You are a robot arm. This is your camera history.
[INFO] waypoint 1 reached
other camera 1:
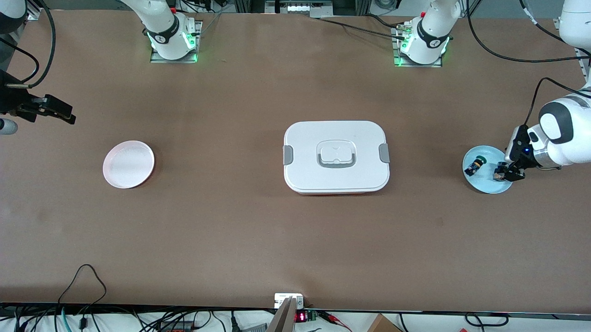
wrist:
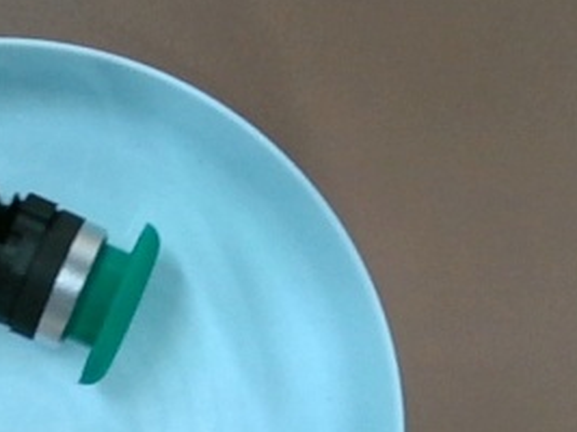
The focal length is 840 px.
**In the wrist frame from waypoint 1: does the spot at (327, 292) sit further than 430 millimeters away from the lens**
no

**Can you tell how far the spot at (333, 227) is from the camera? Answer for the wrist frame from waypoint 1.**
201 millimeters

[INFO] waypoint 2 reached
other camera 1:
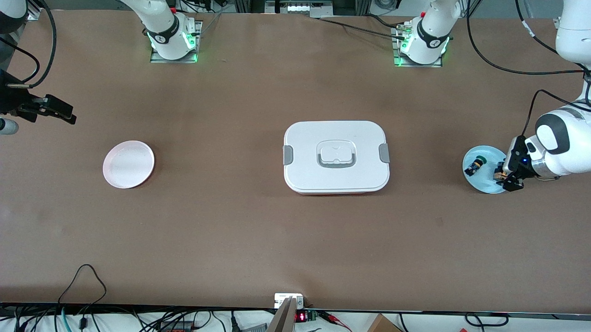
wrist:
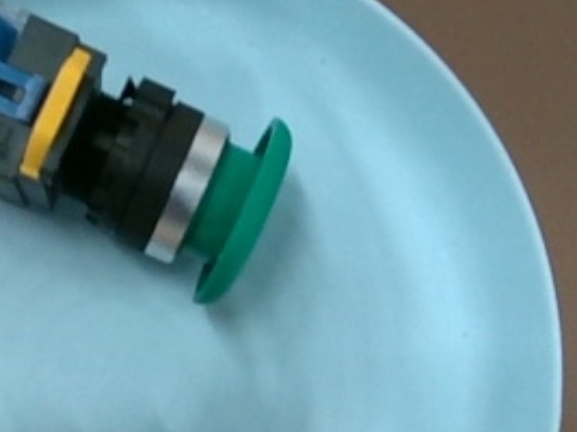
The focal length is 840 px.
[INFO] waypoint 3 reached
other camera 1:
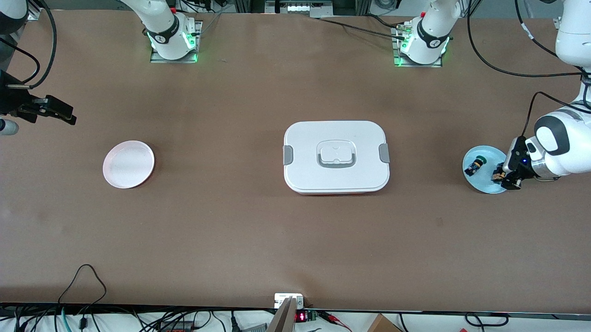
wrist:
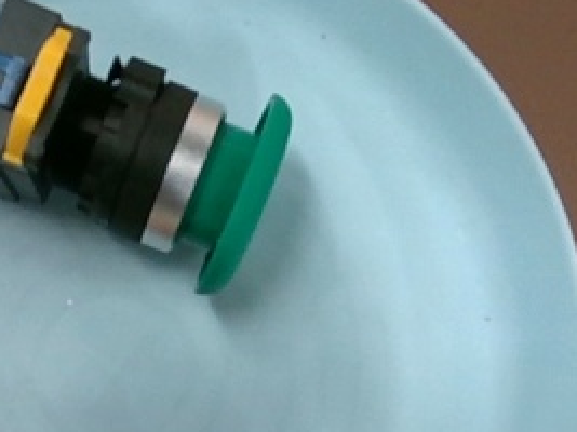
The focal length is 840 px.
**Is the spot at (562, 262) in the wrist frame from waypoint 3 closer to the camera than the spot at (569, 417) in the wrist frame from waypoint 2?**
yes

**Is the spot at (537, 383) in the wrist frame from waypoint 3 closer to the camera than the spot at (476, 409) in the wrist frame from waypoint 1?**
yes

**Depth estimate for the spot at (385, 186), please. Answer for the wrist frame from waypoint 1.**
228 millimeters

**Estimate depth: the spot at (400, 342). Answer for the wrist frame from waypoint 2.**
190 millimeters

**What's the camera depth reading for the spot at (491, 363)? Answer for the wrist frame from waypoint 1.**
231 millimeters

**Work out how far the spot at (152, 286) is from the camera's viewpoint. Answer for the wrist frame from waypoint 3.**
170 millimeters

